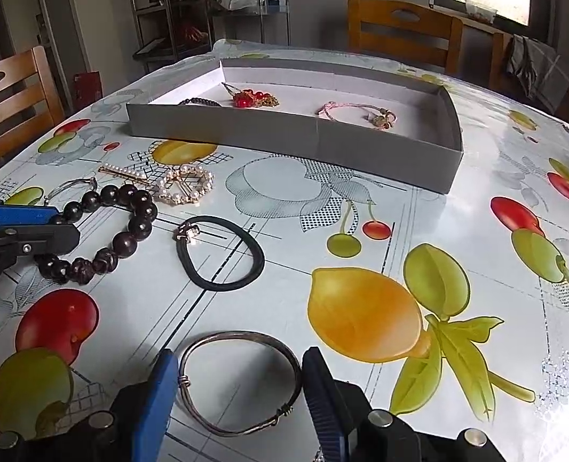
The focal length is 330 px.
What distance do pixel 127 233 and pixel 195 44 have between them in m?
2.66

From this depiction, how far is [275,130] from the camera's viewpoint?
243 millimetres

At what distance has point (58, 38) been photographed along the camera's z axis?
1.72 meters

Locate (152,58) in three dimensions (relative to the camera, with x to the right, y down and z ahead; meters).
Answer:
(-0.960, -1.394, 2.174)

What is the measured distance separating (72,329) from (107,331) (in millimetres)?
21

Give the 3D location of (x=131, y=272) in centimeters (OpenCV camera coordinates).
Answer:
(-8.2, 2.1, 16.4)

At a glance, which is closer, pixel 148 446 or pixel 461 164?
pixel 148 446

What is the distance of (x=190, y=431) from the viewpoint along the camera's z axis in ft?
0.34

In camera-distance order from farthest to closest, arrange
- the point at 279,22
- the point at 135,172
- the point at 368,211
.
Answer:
the point at 279,22, the point at 135,172, the point at 368,211

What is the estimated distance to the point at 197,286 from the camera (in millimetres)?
157

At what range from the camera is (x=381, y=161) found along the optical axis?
22.8cm

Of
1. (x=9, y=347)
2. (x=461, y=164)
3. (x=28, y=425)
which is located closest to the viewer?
(x=28, y=425)

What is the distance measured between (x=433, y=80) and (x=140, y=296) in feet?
1.87

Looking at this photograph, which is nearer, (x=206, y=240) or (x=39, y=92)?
(x=206, y=240)

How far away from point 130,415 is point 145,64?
282.5 cm

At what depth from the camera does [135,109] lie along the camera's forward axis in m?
0.27

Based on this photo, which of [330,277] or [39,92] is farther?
[39,92]

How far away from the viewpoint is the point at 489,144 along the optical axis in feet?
1.02

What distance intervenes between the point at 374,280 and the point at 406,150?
0.10 metres

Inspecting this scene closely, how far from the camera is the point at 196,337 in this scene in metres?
0.14

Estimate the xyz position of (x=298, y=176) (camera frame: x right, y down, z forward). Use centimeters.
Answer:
(1.0, -3.9, 23.5)

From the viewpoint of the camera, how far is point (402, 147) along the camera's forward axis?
0.698 feet

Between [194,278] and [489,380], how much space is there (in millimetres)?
153
